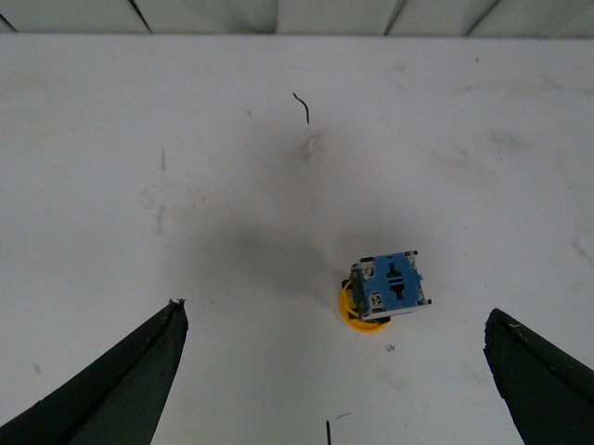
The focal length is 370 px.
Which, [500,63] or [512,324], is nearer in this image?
[512,324]

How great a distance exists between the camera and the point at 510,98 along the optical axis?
34.0cm

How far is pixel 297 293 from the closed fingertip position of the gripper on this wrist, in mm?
162

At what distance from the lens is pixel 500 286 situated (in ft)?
0.893

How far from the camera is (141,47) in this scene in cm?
34.0

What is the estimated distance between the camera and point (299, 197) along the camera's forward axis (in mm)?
290

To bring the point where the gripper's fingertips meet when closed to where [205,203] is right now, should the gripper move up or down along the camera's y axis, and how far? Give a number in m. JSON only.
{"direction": "up", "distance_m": 0.040}

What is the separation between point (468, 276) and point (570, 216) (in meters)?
0.108

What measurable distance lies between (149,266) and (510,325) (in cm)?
23.5

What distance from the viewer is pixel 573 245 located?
0.288m

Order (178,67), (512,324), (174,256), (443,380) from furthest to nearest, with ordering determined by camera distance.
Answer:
(178,67) > (174,256) > (443,380) > (512,324)

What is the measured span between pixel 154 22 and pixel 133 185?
0.535 feet

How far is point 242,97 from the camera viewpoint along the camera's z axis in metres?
0.325

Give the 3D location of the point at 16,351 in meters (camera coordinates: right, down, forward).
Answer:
(-0.183, 0.081, 0.239)

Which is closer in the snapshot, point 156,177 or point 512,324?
point 512,324

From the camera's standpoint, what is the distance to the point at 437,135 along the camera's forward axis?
32.0cm

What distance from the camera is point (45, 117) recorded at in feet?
1.011

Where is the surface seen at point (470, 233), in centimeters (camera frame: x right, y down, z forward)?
(13.4, 0.4, 28.7)

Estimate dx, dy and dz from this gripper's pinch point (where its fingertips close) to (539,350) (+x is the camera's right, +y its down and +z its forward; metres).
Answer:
(0.044, 0.006, -0.021)

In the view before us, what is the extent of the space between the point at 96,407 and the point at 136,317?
0.204 m

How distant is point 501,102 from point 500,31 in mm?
77

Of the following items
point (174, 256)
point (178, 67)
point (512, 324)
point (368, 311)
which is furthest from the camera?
point (178, 67)

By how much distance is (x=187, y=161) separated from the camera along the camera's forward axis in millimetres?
298

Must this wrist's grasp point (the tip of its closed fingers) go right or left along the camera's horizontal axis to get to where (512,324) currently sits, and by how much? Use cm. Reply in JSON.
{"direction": "right", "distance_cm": 4.4}

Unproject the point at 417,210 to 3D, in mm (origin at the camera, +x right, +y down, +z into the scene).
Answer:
(94, -13, 291)

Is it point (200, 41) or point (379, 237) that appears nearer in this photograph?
point (379, 237)

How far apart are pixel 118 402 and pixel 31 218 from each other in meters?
0.266
